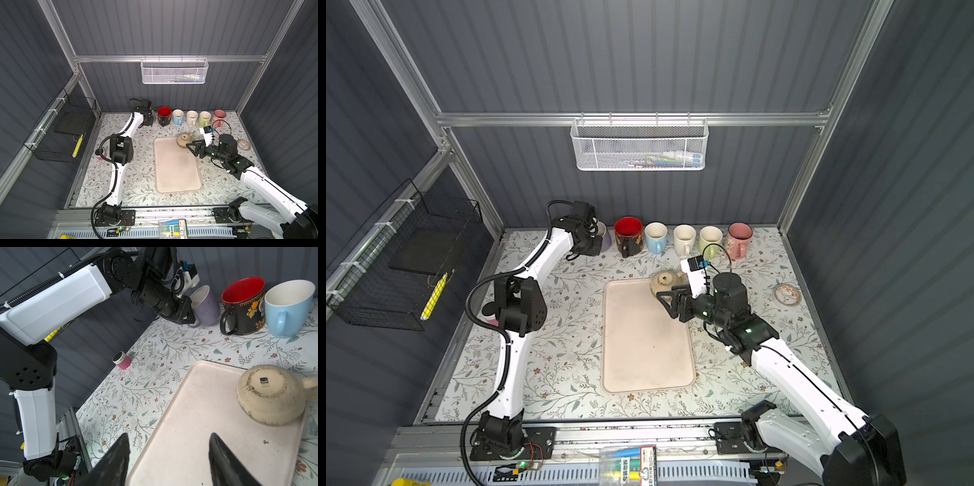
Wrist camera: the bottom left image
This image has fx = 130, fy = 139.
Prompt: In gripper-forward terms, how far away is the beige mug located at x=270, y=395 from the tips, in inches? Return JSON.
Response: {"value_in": 4.1}

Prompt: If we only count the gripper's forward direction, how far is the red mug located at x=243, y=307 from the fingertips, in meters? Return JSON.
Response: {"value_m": 0.305}

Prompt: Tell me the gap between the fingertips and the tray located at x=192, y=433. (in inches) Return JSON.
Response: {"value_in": 9.8}

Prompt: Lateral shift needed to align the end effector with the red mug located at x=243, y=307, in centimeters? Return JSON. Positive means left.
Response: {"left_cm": -18.4}

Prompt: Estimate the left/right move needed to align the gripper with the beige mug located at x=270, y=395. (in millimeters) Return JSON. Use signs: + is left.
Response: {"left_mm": -154}

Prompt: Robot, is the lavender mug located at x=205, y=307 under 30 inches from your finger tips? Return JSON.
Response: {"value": true}

